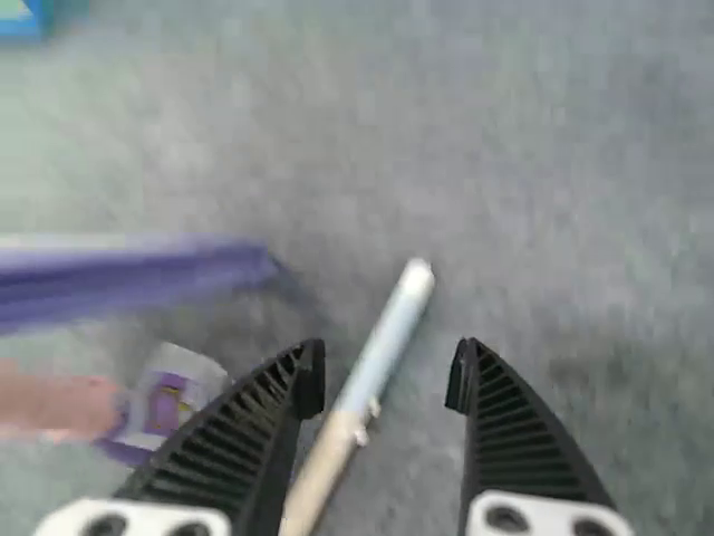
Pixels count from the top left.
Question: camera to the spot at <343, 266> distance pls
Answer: 9.2 inches

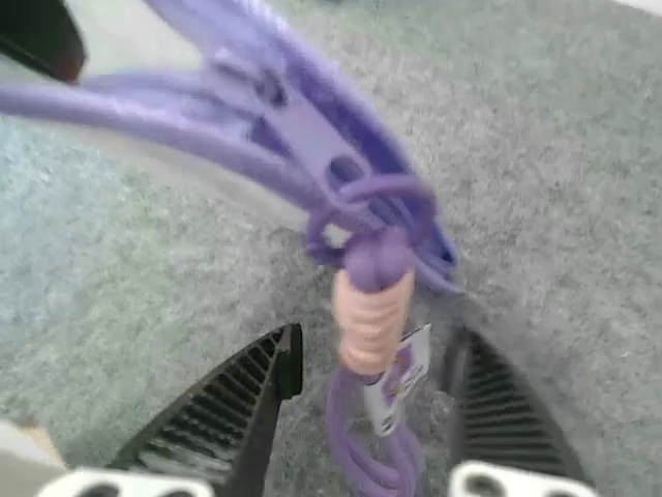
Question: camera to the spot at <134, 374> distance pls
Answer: 9.5 inches

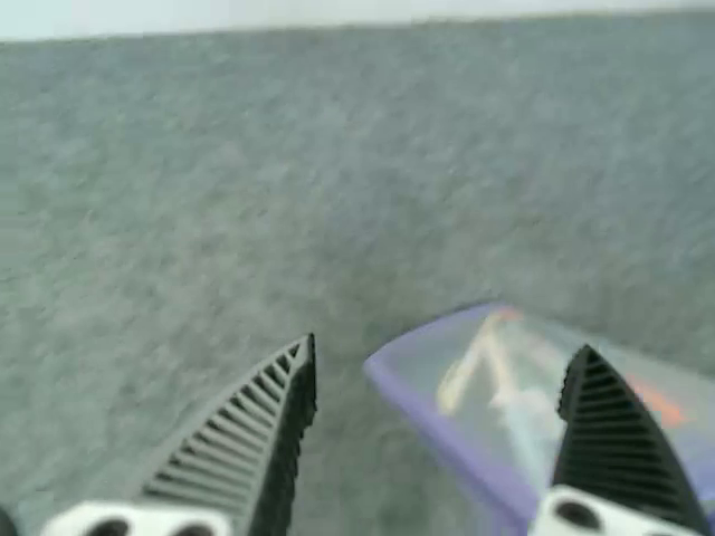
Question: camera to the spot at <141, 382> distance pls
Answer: 11.7 inches

